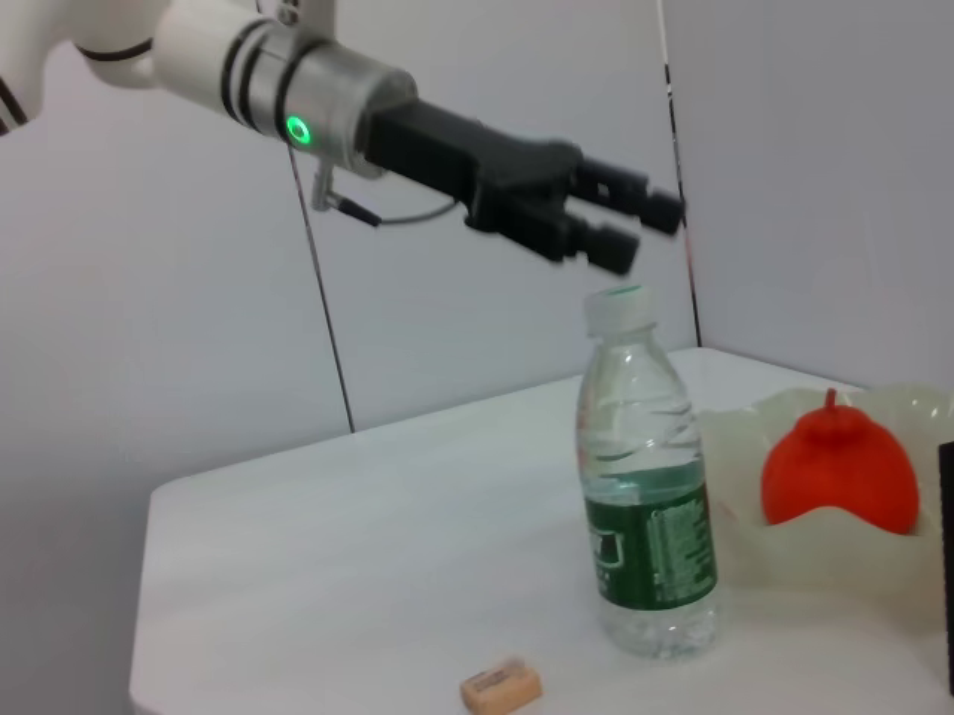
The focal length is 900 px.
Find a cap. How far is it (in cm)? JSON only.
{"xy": [614, 312], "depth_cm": 40.8}
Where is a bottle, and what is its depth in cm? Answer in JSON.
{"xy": [637, 431], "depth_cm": 41.2}
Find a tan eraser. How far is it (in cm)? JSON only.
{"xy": [509, 685], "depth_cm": 41.9}
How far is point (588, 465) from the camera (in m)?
0.427
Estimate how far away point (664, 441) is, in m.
0.411
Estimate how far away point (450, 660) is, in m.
0.469
